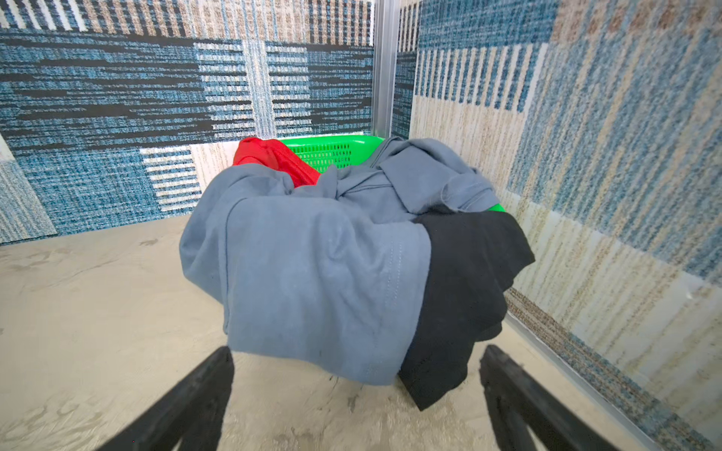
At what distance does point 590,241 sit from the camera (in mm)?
247

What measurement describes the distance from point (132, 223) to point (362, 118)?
46.2 cm

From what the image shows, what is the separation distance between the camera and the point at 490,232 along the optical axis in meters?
0.219

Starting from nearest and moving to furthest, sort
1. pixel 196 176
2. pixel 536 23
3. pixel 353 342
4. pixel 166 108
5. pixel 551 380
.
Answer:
pixel 353 342 → pixel 551 380 → pixel 536 23 → pixel 166 108 → pixel 196 176

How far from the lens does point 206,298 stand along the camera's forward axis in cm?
28.8

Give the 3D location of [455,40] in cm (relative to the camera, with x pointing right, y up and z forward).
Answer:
(13.5, 23.2, 34.4)

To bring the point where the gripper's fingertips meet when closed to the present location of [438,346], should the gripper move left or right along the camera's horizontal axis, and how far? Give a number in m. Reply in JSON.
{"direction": "right", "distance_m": 0.059}

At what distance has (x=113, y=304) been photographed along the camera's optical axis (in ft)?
0.909

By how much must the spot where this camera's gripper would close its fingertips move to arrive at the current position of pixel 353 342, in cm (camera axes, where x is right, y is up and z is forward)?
(-0.1, -2.3, 7.1)

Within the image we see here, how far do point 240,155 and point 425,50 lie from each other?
1.064 feet

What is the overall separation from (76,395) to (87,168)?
13.31 inches

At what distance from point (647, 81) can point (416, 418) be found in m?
0.303

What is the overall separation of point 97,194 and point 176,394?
0.506 m

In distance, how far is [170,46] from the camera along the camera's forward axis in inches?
14.54

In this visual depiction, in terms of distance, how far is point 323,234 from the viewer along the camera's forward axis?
18.0 cm

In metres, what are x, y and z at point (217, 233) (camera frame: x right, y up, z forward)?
(-0.109, -0.008, 0.201)

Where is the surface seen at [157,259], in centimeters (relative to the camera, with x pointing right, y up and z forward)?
(-26.8, -4.7, 34.1)

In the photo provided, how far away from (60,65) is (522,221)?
62.5 cm

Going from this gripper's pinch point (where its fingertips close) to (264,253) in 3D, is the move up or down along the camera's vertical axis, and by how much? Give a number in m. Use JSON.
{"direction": "up", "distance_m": 0.032}

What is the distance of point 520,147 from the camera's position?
29.3cm

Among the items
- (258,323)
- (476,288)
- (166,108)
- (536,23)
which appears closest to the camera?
(258,323)

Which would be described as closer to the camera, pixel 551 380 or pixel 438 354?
pixel 438 354

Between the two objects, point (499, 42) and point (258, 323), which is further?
point (499, 42)

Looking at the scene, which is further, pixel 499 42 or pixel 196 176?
pixel 196 176

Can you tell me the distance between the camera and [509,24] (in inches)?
10.97

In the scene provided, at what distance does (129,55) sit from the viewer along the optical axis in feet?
1.169

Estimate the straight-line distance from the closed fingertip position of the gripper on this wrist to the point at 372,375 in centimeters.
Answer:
10.1
